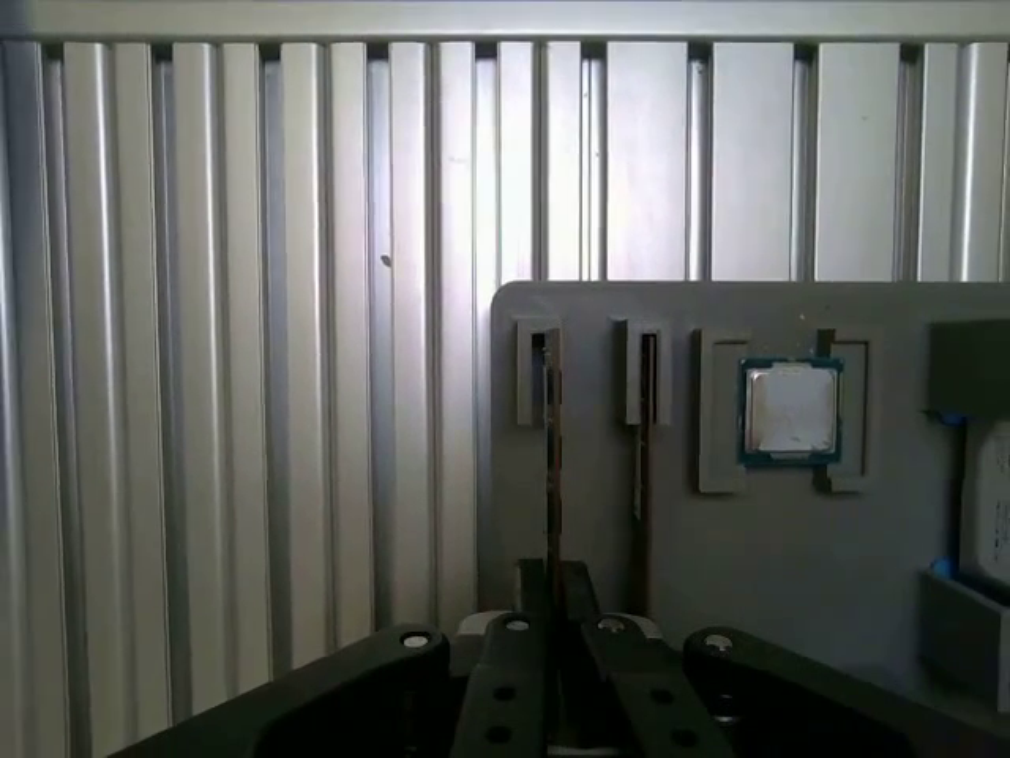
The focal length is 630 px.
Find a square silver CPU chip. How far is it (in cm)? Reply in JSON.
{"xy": [791, 425], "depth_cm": 21.5}
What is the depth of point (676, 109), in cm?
22.8
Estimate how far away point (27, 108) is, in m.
0.226
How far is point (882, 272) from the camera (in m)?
0.230
